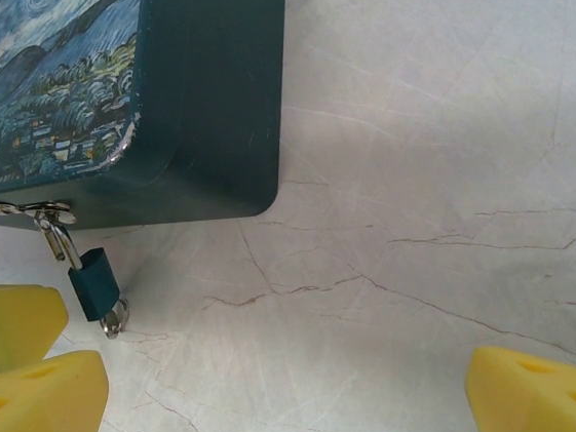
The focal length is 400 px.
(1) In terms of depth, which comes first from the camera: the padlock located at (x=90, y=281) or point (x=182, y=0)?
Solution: point (x=182, y=0)
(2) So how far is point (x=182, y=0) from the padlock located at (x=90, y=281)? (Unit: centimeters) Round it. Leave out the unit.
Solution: 12
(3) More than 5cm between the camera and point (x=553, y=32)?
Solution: Yes.
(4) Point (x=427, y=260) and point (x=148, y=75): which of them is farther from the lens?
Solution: point (x=427, y=260)
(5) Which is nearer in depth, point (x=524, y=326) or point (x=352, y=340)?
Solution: point (x=524, y=326)
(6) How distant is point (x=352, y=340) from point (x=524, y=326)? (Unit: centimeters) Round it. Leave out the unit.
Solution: 5
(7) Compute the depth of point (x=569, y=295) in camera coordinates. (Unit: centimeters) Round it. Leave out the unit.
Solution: 11
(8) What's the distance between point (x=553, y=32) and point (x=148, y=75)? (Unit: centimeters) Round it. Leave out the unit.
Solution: 12
